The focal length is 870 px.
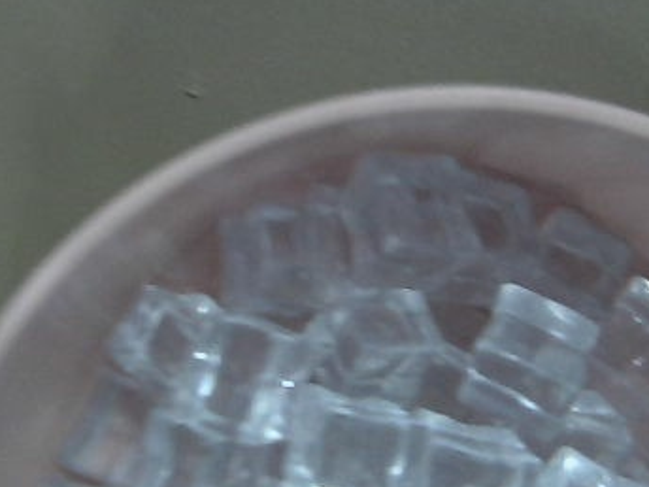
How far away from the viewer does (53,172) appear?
24.8 centimetres

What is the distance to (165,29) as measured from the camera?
244 millimetres

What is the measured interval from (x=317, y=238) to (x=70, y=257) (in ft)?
0.190

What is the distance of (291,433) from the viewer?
0.190 meters

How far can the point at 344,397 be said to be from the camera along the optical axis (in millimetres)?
191

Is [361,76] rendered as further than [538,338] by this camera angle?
Yes

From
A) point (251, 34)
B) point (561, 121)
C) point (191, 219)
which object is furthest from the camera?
point (251, 34)

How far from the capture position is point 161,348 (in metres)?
0.195

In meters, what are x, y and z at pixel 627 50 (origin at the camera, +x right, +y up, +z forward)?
(0.085, 0.055, 0.249)

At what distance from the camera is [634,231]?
195 mm

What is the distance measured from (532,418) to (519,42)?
0.357ft

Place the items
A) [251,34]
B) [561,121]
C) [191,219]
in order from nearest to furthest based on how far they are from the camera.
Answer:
1. [561,121]
2. [191,219]
3. [251,34]

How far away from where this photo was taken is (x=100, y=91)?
9.67 inches

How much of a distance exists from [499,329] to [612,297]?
0.027m

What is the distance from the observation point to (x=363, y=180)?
0.609ft

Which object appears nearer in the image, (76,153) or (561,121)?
(561,121)

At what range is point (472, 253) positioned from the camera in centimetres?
19.4

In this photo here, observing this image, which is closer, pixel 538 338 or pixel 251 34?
pixel 538 338

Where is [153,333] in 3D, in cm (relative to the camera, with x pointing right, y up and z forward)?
(-3.9, -2.0, 19.6)

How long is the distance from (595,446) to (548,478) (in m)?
0.013

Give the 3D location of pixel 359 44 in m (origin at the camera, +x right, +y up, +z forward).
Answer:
(0.010, 0.057, 0.247)

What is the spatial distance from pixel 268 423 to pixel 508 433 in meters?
0.052

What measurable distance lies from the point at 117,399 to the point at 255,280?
0.141 feet
